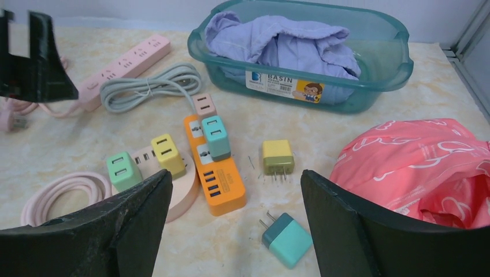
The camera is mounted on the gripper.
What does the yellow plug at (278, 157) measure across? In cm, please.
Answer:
4.2 cm
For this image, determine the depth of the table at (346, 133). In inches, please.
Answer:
15.6 in
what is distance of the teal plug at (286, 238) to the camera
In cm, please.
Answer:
27.0 cm
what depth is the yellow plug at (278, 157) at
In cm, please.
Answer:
33.7 cm
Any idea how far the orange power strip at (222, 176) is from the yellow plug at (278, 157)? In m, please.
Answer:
0.079 m
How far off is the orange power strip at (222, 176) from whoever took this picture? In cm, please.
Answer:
31.8 cm
